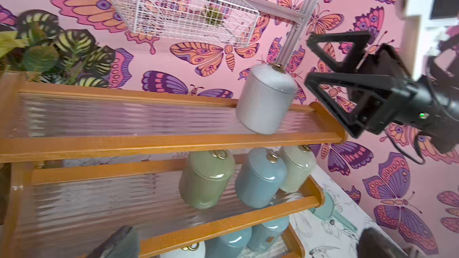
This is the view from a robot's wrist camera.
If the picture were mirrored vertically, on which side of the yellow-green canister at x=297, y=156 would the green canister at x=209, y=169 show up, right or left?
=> Left.
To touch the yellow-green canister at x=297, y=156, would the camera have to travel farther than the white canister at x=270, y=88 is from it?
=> Yes.
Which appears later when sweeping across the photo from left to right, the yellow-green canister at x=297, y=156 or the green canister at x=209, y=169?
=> The yellow-green canister.
